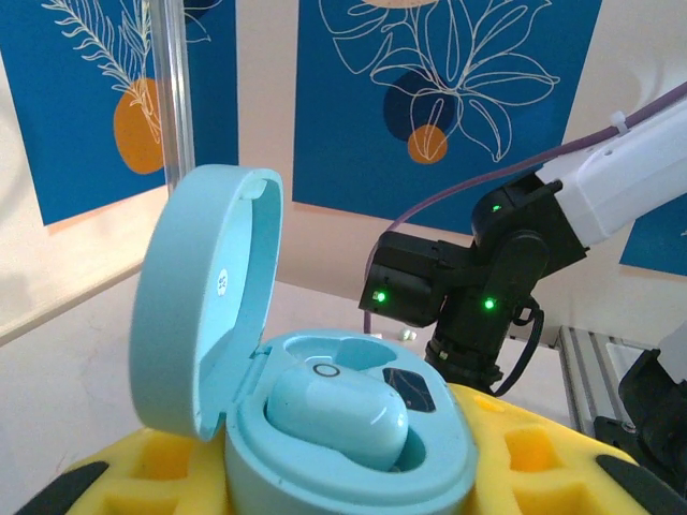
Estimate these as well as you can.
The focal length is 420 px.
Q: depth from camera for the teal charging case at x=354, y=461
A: Roughly 67 mm
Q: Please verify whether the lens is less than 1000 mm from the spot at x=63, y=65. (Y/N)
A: Y
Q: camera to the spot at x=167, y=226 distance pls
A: Roughly 64 mm
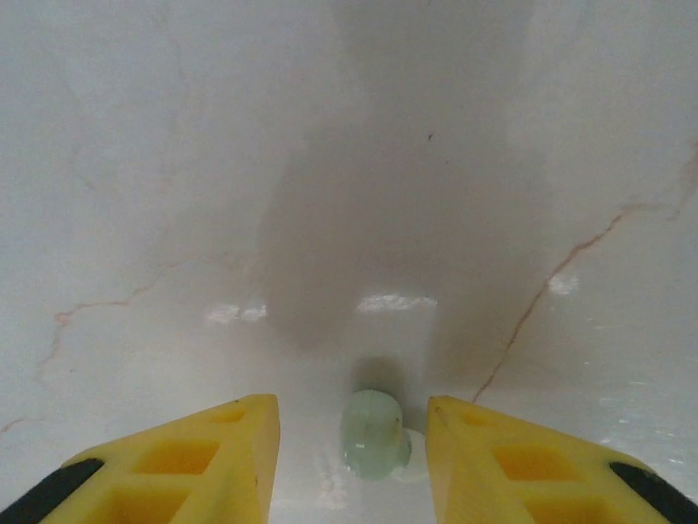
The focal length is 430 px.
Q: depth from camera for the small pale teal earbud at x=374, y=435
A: Roughly 92 mm
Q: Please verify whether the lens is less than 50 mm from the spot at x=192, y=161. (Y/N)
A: N
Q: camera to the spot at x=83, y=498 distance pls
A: Roughly 55 mm
